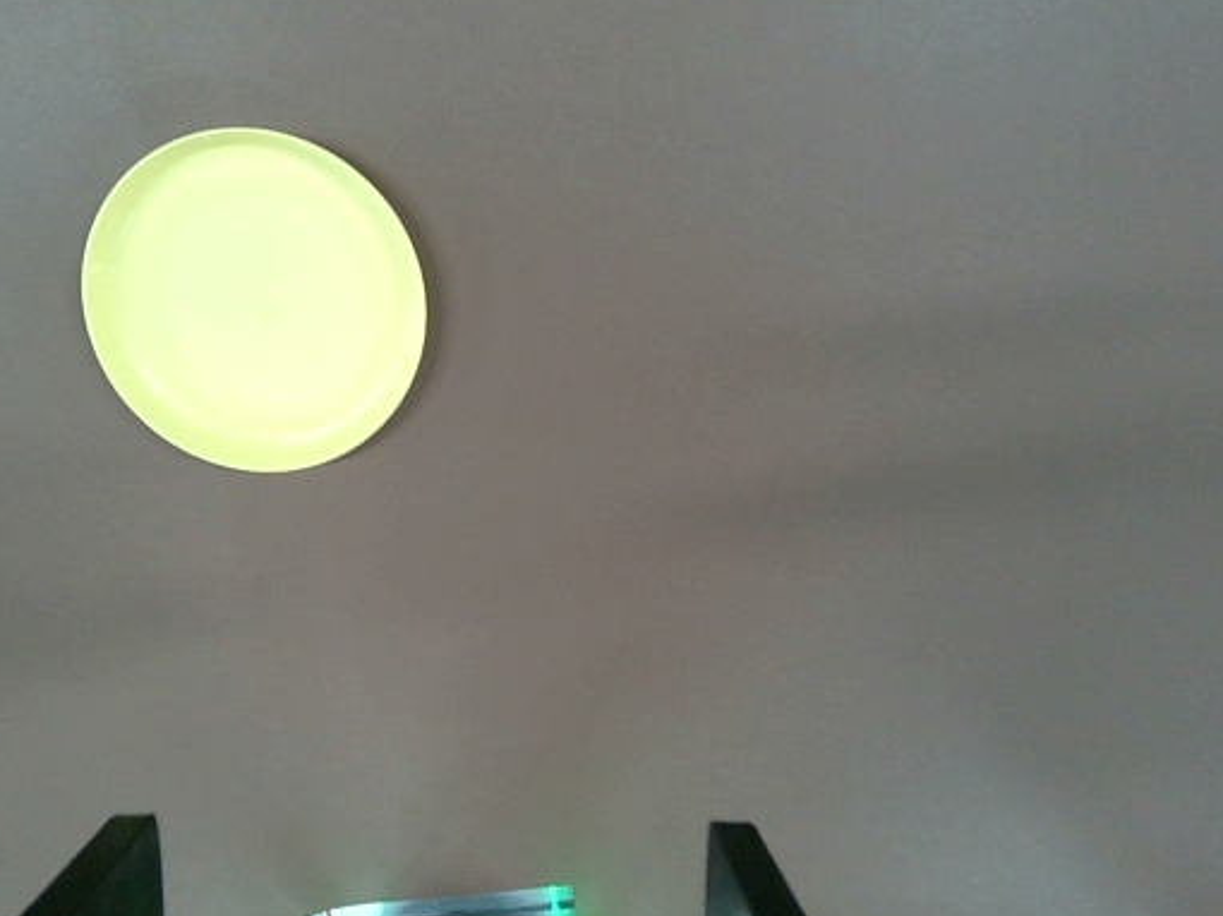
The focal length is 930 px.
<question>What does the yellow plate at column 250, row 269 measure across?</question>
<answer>0.182 m</answer>
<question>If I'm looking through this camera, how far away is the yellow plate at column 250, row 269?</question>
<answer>0.503 m</answer>
